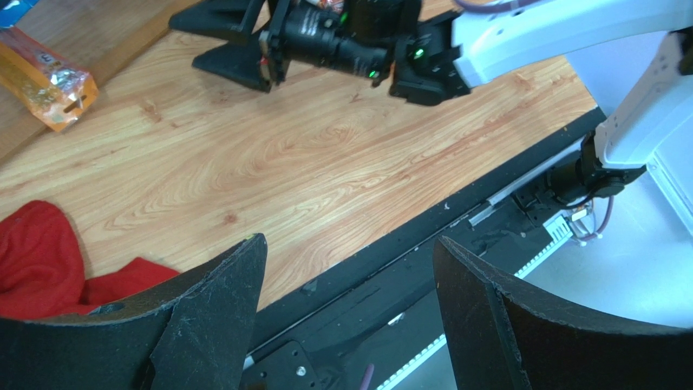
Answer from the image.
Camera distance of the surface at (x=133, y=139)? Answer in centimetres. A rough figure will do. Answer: 43 centimetres
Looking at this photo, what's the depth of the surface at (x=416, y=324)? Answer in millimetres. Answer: 467 millimetres
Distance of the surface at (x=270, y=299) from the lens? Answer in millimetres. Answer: 426 millimetres
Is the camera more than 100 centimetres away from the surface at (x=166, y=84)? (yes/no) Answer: no
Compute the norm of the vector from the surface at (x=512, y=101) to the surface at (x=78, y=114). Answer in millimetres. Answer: 669 millimetres
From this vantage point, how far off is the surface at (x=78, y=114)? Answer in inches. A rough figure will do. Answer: 16 inches
